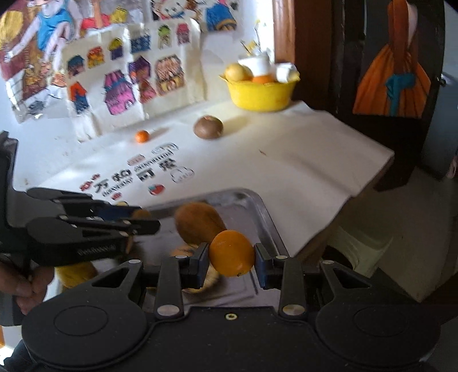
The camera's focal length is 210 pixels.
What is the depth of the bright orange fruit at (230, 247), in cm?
13.4
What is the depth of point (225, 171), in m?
0.371
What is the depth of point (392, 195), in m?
1.094
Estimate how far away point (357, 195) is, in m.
0.304
